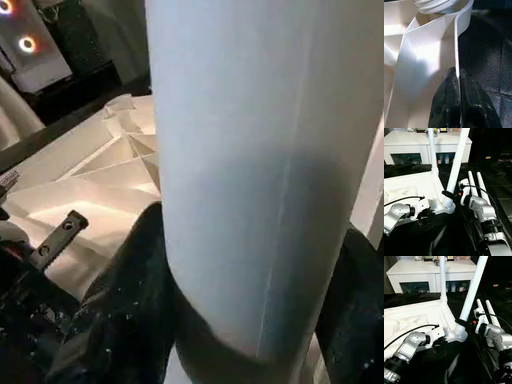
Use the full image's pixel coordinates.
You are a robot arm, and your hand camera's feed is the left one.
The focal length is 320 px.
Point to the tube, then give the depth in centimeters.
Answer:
[271,160], 4.7 centimeters

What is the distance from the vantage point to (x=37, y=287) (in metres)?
0.203

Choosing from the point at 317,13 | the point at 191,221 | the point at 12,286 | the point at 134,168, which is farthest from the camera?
the point at 134,168

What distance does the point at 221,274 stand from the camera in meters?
0.060

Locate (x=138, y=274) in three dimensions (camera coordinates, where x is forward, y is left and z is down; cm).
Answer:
(6.4, 1.0, 1.7)

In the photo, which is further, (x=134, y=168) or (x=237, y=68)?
(x=134, y=168)

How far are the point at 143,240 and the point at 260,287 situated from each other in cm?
2.8

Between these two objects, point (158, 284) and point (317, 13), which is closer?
point (317, 13)

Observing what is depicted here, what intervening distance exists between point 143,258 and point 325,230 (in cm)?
3.7

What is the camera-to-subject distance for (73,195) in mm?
420

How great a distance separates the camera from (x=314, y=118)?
0.044 meters

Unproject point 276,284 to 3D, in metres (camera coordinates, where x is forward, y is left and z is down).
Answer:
(0.059, -0.016, 0.018)

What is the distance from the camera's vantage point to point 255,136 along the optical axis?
0.046 metres

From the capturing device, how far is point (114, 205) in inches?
15.11

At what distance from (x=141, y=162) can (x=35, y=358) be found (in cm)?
21.3

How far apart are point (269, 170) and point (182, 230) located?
2.1cm

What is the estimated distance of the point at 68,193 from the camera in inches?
16.49

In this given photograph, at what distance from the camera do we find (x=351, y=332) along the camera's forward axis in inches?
2.52
